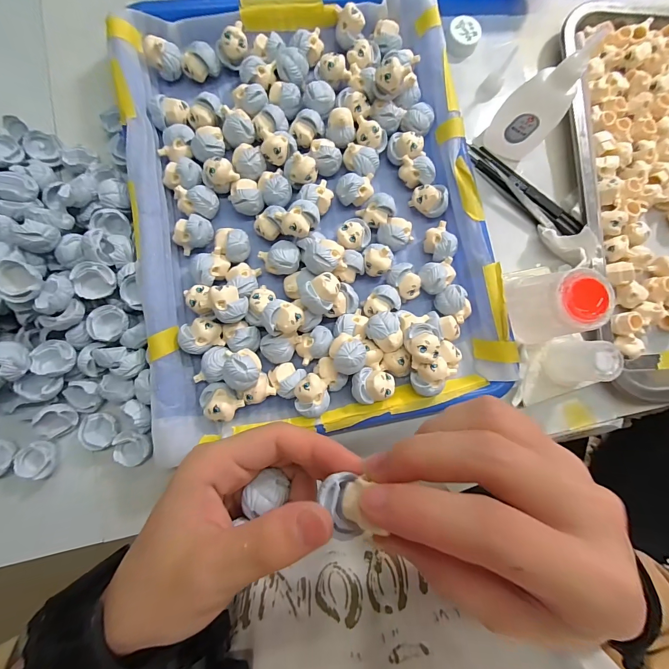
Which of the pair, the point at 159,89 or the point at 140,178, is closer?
the point at 140,178

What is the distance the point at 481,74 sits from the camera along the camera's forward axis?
0.949ft

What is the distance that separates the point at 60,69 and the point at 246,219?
0.638 feet

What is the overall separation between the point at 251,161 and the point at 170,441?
20.0 centimetres

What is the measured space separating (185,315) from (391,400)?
0.159m

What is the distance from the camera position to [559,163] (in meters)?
0.287

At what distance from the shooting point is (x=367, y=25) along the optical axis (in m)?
0.263

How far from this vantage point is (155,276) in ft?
0.725

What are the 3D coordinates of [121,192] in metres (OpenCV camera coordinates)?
(-0.149, -0.100, 0.228)

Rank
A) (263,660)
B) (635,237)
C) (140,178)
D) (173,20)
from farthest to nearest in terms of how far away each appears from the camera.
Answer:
(635,237) → (173,20) → (140,178) → (263,660)

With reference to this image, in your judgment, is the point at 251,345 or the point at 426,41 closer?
the point at 251,345

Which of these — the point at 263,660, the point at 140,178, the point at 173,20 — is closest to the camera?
the point at 263,660

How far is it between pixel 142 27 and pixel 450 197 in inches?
10.54

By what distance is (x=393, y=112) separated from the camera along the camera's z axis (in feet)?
0.831

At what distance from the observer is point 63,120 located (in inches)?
9.93

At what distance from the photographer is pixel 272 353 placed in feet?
0.764

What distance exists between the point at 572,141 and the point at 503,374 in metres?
0.216

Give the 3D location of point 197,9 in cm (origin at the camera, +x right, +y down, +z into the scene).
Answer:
(-10.6, -25.1, 24.5)

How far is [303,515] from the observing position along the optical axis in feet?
0.420

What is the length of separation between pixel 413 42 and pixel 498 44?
90 millimetres

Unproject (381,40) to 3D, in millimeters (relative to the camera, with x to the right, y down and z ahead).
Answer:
(38, -240, 260)

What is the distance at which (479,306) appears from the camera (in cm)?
25.1
